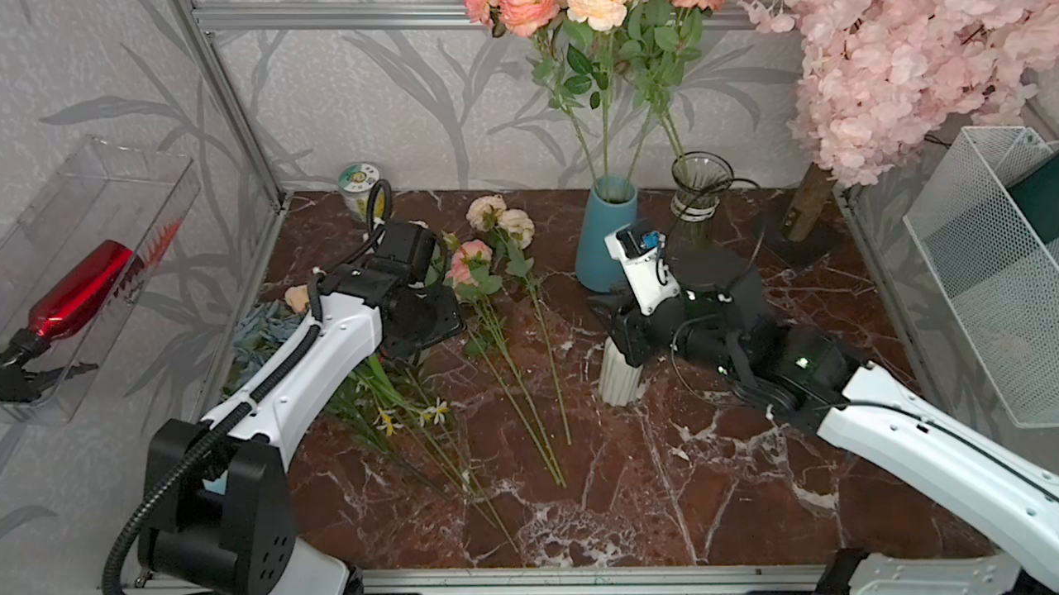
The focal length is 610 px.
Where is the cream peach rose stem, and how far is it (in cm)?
(662, 58), 85.7 cm
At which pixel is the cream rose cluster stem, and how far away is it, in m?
(606, 2), 0.716 m
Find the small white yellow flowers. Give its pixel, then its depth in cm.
(383, 423), 85.4 cm
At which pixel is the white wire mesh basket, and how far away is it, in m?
(1033, 265), 0.677 m
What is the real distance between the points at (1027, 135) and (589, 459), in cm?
73.7
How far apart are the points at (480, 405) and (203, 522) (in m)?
0.519
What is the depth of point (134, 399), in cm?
85.1
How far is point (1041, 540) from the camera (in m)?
0.411
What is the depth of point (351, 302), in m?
0.586
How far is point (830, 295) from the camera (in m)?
1.086
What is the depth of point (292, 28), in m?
0.993
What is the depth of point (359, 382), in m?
0.865
